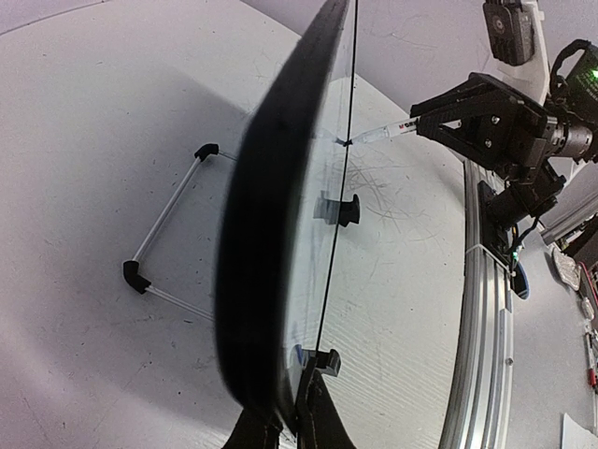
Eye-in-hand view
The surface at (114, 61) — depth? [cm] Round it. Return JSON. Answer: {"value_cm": 32}
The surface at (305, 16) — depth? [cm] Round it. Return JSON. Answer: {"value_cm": 60}
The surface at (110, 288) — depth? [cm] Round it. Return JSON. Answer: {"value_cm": 19}
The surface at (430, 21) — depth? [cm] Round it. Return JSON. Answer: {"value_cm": 51}
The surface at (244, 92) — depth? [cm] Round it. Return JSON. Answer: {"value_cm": 39}
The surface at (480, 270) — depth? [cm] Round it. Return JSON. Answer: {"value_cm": 40}
